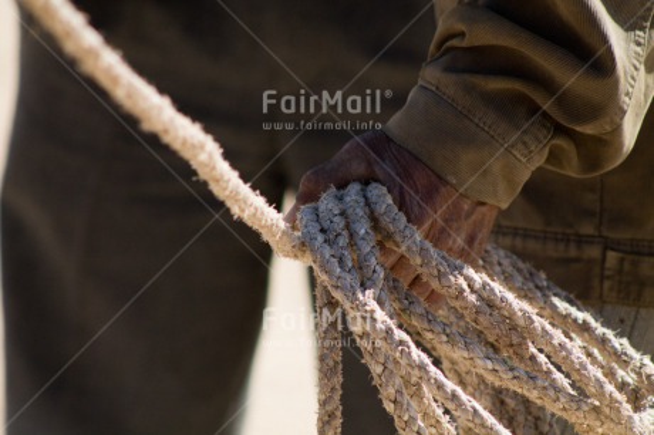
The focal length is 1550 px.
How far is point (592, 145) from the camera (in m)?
0.940
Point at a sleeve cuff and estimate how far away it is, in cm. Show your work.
Location: (465, 148)
Opposite edges: (395, 114), (528, 178)
Size in the image = √((528 − 395)² + (178 − 114)²) = 148 px
Actual size ≈ 8.8 cm
Depth = focal length × actual size ÷ size in the image = 1550 × 8.8 ÷ 148 = 92.2 cm
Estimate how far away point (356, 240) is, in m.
0.873
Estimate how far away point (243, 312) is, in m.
1.279
